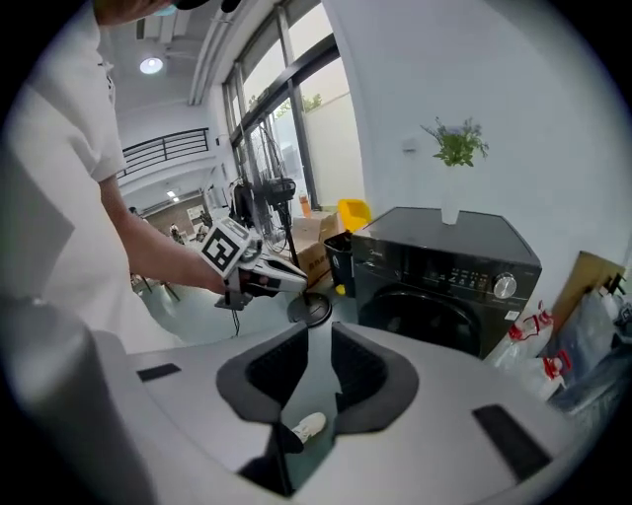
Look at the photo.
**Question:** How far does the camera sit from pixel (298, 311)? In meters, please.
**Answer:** Looks like 1.259 meters.

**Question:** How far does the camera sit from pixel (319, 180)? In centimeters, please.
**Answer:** Looks like 177.9 centimeters.

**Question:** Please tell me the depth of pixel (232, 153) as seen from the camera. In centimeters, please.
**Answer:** It's 296.4 centimeters away.

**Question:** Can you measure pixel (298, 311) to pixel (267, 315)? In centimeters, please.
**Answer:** 33.0 centimeters or so.

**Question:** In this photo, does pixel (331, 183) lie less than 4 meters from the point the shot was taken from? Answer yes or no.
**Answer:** yes

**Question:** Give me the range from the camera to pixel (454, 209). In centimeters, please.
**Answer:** It's roughly 41.7 centimeters from the lens.

